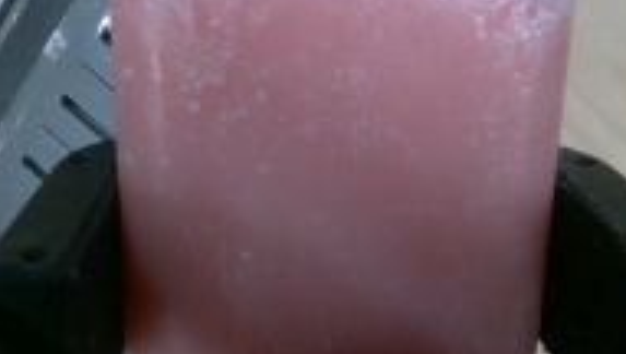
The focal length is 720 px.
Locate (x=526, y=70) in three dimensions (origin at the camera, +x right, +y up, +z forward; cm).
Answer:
(2.2, 1.1, 7.6)

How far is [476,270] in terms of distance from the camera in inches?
3.26

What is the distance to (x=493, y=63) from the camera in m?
0.076

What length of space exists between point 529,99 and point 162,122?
39 mm

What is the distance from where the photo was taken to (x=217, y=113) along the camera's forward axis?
0.251ft

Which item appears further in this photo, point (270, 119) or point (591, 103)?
point (591, 103)

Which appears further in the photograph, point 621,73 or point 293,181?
point 621,73

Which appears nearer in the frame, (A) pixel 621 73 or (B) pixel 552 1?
(B) pixel 552 1

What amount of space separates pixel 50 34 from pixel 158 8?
2.94 inches

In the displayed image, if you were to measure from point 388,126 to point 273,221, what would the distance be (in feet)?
0.054

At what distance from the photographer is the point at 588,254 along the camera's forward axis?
0.083 m

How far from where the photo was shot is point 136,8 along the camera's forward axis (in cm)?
7.3

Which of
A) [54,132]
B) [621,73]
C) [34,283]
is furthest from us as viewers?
[621,73]

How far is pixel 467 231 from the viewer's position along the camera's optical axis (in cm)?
8.1

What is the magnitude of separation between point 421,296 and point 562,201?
0.022m

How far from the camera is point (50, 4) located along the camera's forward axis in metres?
0.132

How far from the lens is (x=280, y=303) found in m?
0.083

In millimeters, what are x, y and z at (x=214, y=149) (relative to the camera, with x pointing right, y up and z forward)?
(-11, 3, 78)

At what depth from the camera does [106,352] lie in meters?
0.081

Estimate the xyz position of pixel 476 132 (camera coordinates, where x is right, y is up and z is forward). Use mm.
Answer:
(18, 5, 78)

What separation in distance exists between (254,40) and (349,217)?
0.022 meters

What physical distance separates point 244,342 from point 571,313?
0.039 metres

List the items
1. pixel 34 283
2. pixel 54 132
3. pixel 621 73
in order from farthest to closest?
1. pixel 621 73
2. pixel 54 132
3. pixel 34 283
